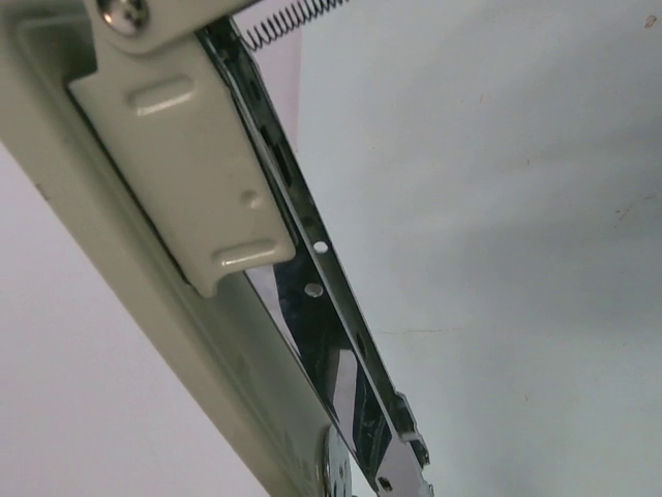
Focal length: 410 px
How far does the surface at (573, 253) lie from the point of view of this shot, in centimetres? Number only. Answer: 16.8
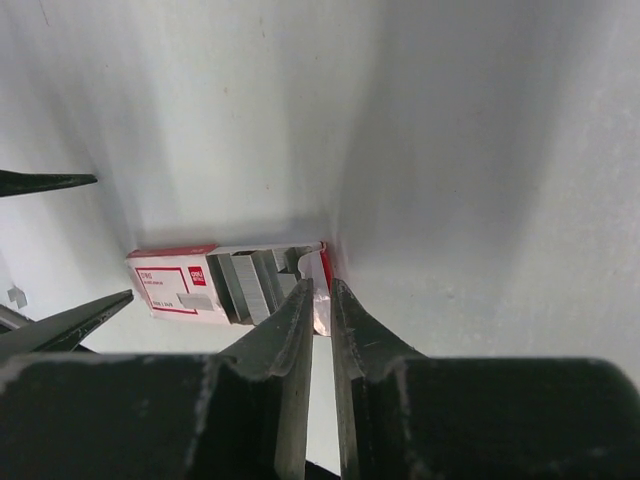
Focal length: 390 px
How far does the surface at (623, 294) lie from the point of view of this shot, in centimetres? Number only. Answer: 10.5
